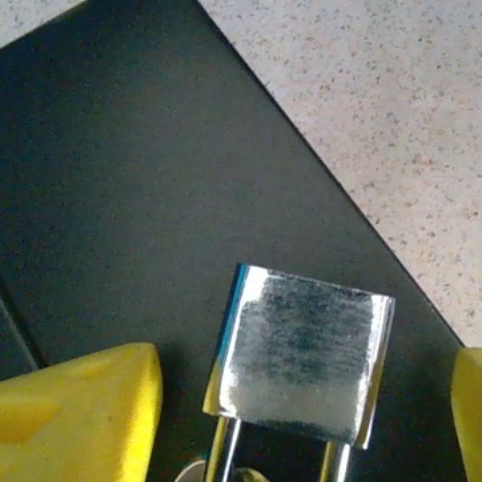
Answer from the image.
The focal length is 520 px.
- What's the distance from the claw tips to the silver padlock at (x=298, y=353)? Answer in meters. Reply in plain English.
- About 0.013 m from the silver padlock at (x=298, y=353).
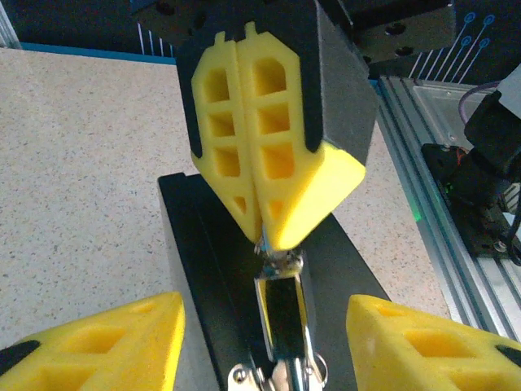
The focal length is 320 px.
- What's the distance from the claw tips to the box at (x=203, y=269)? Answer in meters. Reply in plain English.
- About 0.053 m from the box at (x=203, y=269).
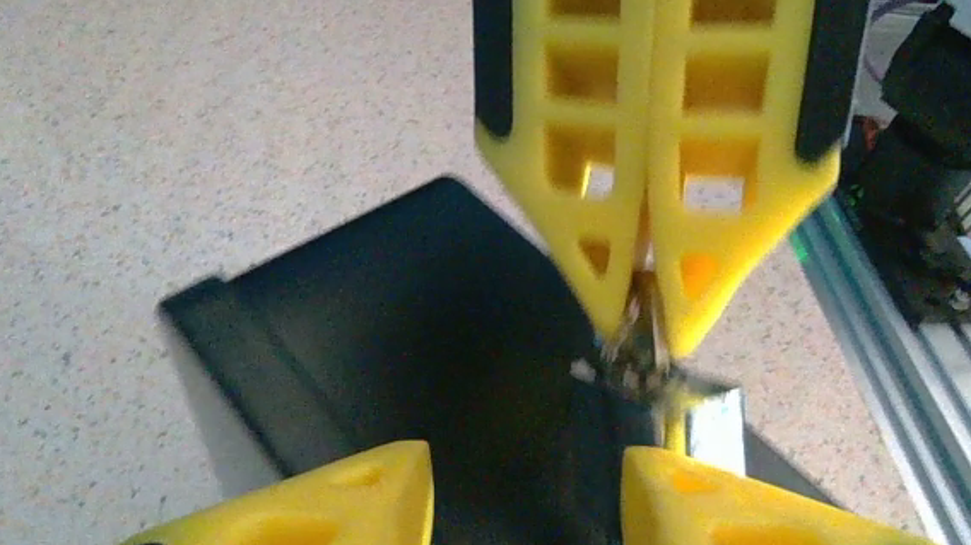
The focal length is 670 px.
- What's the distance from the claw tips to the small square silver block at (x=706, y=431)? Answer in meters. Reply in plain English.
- About 0.028 m from the small square silver block at (x=706, y=431).
